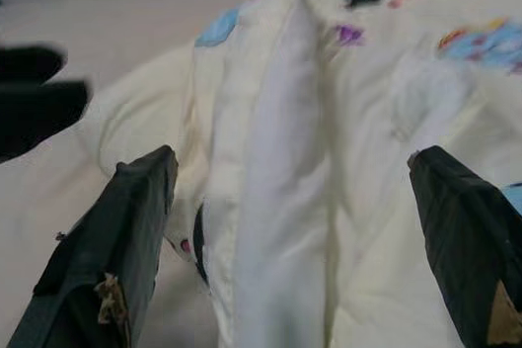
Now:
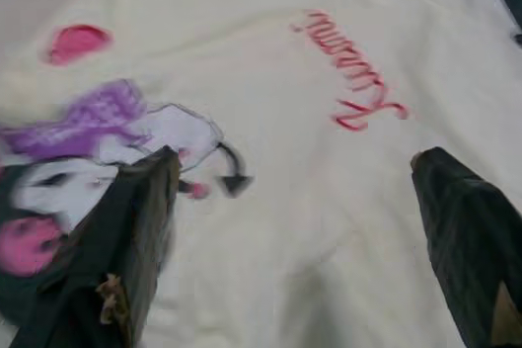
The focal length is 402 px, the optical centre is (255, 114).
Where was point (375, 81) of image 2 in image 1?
hidden
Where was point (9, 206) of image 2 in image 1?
out of view
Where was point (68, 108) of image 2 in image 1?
hidden
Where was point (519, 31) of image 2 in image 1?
out of view
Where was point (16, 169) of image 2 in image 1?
hidden
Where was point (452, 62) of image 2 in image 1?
out of view
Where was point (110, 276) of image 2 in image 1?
on the gripper
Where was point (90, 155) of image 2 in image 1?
hidden
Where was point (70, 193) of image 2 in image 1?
out of view
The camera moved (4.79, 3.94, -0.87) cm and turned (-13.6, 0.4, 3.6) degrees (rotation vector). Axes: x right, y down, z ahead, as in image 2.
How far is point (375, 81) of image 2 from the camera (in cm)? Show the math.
In image 1: hidden, so can't triangulate
Depth by eye ~ 29.0 cm
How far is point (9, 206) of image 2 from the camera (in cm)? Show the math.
In image 1: out of view, so can't triangulate
Depth by eye ~ 27.3 cm
